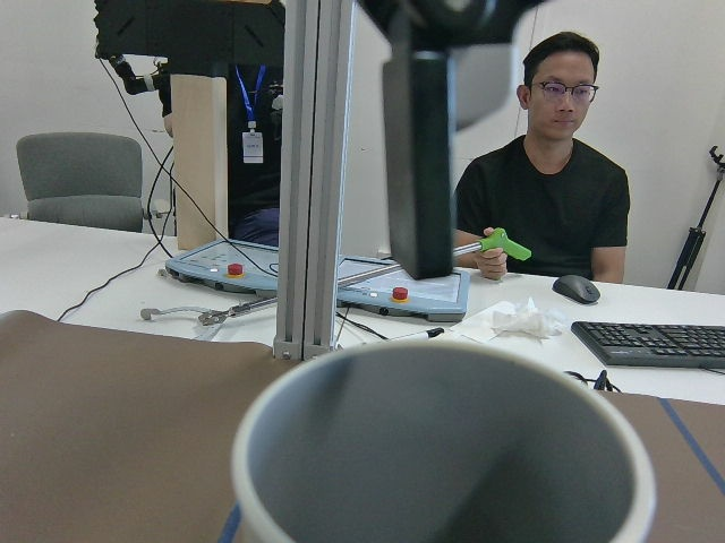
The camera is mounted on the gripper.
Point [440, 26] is 325 mm above the table.
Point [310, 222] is 165 mm above the table.
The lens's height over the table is 316 mm.
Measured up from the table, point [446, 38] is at 323 mm.
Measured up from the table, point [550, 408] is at 241 mm.
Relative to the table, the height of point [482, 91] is 313 mm.
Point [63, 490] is 0 mm above the table.
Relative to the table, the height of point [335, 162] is 228 mm.
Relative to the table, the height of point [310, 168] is 220 mm.
